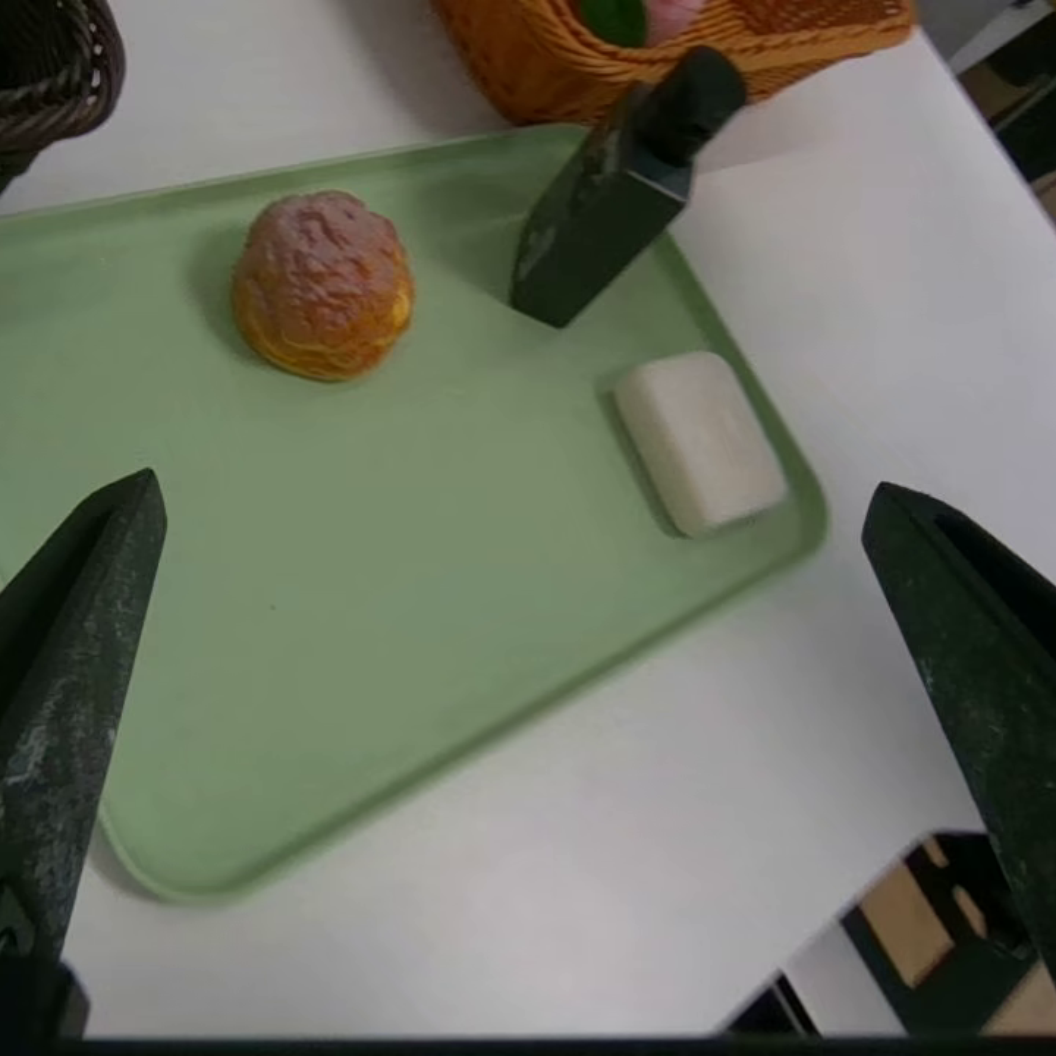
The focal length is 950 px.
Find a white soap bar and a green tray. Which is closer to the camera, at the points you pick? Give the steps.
White soap bar: at (691, 420), depth ≈ 44.0 cm
Green tray: at (430, 562), depth ≈ 39.1 cm
Depths: 39.1 < 44.0
Closer: green tray
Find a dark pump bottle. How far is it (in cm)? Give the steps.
Pixel: (612, 203)
Edges: (528, 312), (722, 56)
Size in pixels = √((722 - 528)² + (312 - 56)²) = 321 px
True size ≈ 13.7 cm
Distance = focal length × true size / size in pixels = 950 × 13.7 / 321 = 40.5 cm
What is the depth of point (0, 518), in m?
0.33
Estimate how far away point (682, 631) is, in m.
0.42
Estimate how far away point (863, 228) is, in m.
0.60
